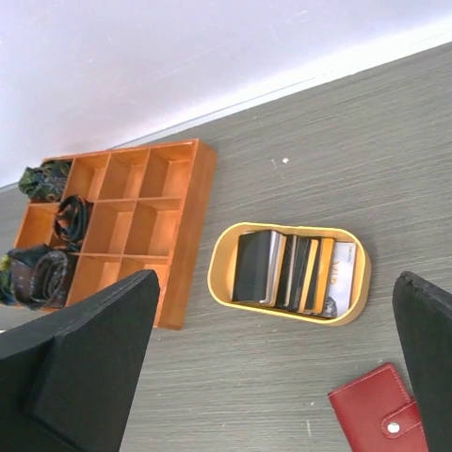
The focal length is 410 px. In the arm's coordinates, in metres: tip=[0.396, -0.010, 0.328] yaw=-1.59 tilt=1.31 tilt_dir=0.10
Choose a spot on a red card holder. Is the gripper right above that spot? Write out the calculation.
Red card holder: at (375, 407)
Spot straight below the gripper: (406, 361)
Gap right in the image ≈ -0.031 m
Gap up in the image ≈ -0.042 m
Image right, in the arm's axes = (cos(yaw), sin(yaw)) = (cos(-1.59), sin(-1.59)) = (-0.019, -1.000)
Image up, in the arm's axes = (-sin(yaw), cos(yaw)) = (1.000, -0.019)
Move = gap right × image right + gap up × image up = -0.031 × (-0.019, -1.000) + (-0.042) × (1.000, -0.019) = (-0.041, 0.032) m
Target = tip + move = (0.396, -0.010) + (-0.041, 0.032) = (0.355, 0.022) m
Distance to move = √((-0.041)² + 0.032²) = 0.052 m
Lined up (within 0.02 m)? 0.052 ≥ 0.02, so no
